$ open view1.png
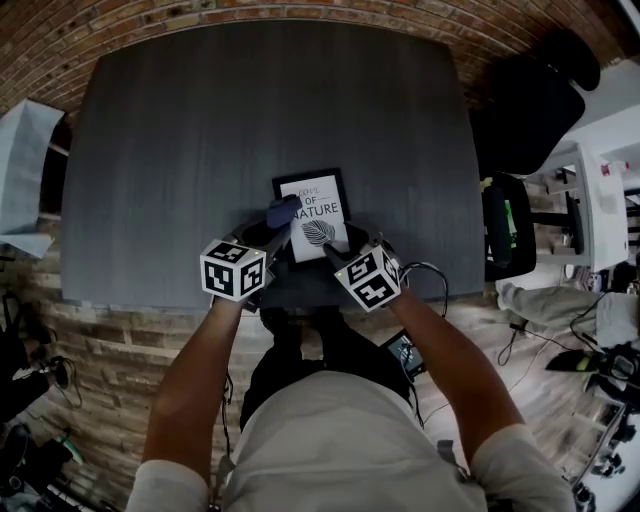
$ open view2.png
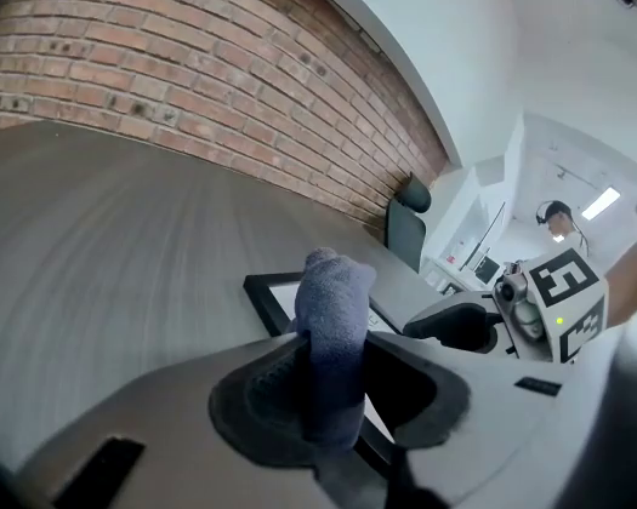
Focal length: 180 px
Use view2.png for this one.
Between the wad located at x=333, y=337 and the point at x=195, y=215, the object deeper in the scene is the point at x=195, y=215.
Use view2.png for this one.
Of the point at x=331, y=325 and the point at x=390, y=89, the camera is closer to the point at x=331, y=325.
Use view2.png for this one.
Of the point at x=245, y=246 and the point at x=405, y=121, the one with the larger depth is the point at x=405, y=121.
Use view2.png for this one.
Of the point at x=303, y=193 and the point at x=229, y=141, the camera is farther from the point at x=303, y=193.
